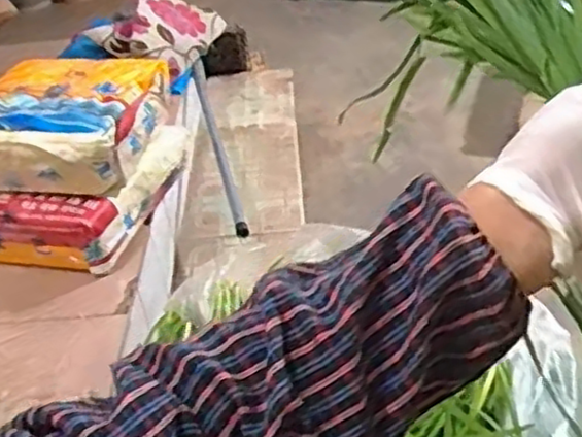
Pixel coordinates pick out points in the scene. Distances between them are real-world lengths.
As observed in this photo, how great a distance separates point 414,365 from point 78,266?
0.856 m

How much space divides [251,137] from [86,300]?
896 millimetres

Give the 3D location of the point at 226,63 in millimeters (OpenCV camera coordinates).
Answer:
(-193, -460, 2212)

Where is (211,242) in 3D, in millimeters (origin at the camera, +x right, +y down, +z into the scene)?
(-161, 49, 1512)

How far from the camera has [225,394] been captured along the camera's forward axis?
0.349 m

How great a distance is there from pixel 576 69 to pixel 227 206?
49.07 inches

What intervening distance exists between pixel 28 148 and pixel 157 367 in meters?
0.770

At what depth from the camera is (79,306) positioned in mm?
1052

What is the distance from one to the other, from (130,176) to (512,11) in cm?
80.7

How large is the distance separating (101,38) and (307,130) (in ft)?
2.551

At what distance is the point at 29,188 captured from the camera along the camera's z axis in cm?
111.2

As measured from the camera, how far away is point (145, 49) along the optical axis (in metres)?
1.683

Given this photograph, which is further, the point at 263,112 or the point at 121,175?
the point at 263,112

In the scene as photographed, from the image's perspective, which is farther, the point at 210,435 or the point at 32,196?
the point at 32,196

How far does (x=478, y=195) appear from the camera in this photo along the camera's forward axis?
1.207 feet

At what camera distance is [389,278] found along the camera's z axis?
362 mm

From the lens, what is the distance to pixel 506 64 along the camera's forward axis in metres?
0.476

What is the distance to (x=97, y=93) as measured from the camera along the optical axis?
1.185 metres

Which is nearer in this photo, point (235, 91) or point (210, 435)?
point (210, 435)

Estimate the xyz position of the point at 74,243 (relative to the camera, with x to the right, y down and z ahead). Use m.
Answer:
(-0.317, 0.037, 1.088)

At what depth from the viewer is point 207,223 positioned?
1.517m

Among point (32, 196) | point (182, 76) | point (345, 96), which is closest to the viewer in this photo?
point (32, 196)

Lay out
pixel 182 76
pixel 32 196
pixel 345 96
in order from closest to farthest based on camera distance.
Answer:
pixel 32 196 → pixel 182 76 → pixel 345 96
